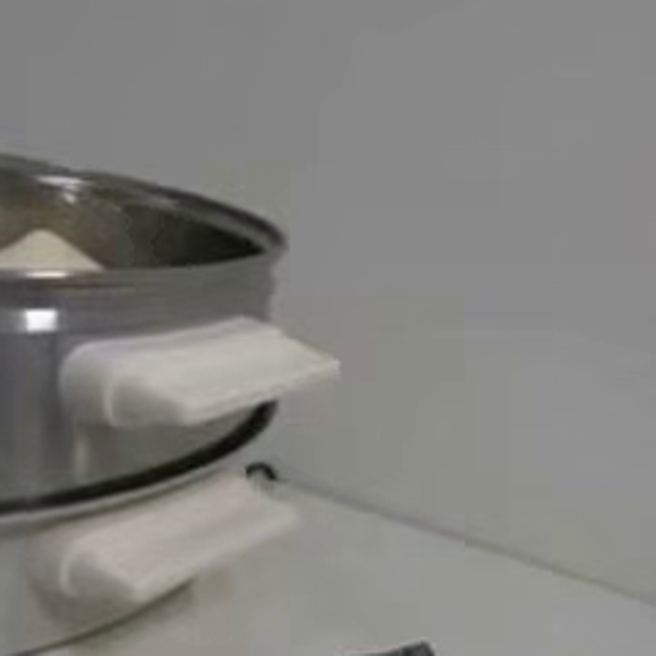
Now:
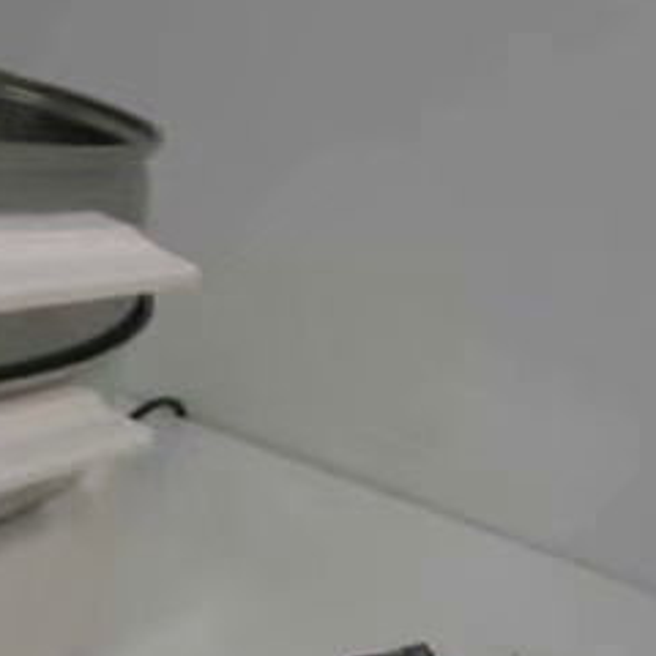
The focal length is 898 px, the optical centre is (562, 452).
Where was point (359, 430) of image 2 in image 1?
[445, 485]
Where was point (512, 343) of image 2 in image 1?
[591, 397]
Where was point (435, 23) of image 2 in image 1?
[508, 102]
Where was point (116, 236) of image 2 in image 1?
[268, 339]
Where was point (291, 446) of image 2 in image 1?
[379, 503]
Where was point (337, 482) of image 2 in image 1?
[426, 536]
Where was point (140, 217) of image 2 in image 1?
[268, 309]
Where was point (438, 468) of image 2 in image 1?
[523, 519]
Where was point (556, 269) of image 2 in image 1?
[631, 325]
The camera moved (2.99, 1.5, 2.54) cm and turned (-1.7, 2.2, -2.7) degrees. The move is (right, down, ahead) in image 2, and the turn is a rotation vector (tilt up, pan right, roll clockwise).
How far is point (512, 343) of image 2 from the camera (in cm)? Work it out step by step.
In image 1: (591, 397)
Lens distortion: small
Corrected for the turn = (591, 397) rotated by (1.7, -2.2, 2.7) degrees = (560, 371)
Parallax in x = 560 - 512 = 48 px
Pixels from centre = 560 - 562 = -2 px
Depth = (focal length * move right - pixels from centre * move ahead) / parallax = (898 * 2.99 - (-2) * 2.54) / 48 = (2685.02 - (-5.08)) / 48 = 2690.1 / 48 = 56.0 cm
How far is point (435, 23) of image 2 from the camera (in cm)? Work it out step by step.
In image 1: (508, 102)
Lens distortion: small
Corrected for the turn = (508, 102) rotated by (1.7, -2.2, 2.7) degrees = (490, 67)
Parallax in x = 490 - 435 = 55 px
Pixels from centre = 490 - 562 = -72 px
Depth = (focal length * move right - pixels from centre * move ahead) / parallax = (898 * 2.99 - (-72) * 2.54) / 55 = (2685.02 - (-182.88)) / 55 = 2867.9 / 55 = 52.1 cm
